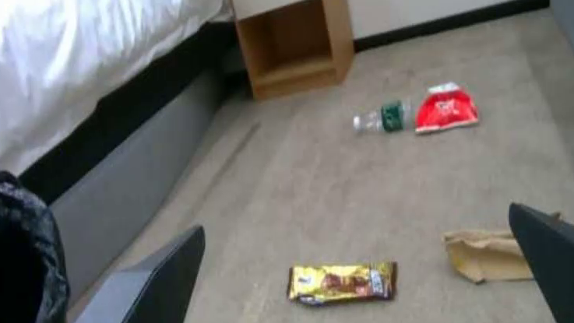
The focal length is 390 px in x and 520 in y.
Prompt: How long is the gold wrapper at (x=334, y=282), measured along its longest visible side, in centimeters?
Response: 20.2

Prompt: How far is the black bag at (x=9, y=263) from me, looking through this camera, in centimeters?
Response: 47.4

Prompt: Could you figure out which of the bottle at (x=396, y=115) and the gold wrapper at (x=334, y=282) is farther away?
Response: bottle

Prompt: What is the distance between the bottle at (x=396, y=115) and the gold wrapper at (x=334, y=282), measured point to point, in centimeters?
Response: 51.4

